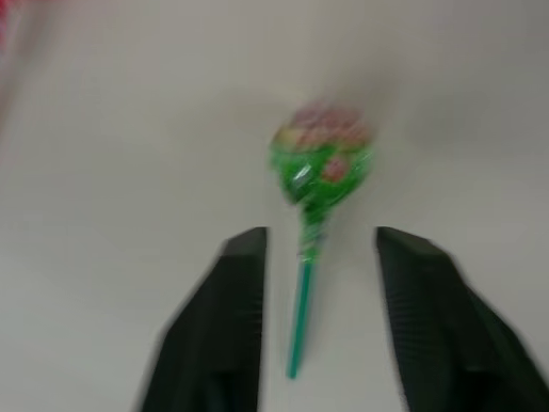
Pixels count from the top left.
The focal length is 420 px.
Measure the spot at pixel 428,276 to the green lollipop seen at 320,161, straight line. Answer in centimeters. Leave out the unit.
4.1

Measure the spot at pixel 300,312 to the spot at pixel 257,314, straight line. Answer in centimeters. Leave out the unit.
4.7

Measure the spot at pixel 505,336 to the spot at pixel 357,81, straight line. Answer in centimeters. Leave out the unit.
7.1

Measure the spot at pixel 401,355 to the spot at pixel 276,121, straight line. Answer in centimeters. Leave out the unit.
6.8

